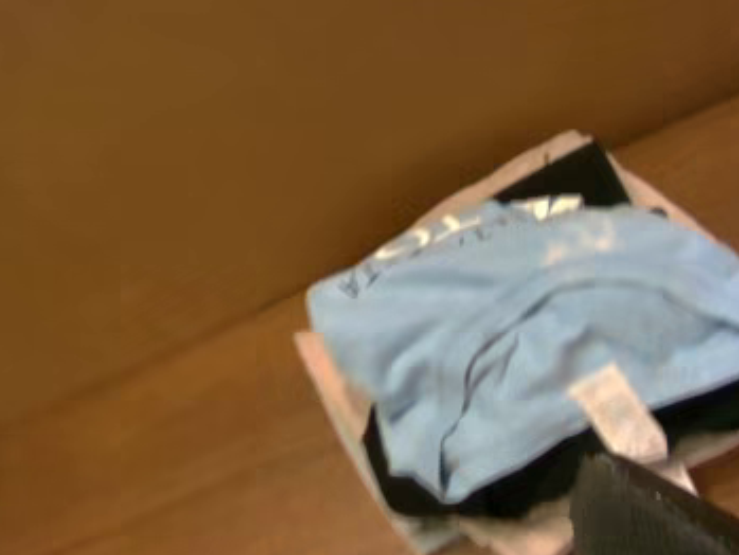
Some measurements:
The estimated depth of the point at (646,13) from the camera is 55 centimeters.
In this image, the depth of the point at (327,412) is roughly 61 centimeters.
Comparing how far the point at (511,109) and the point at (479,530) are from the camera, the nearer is the point at (479,530).
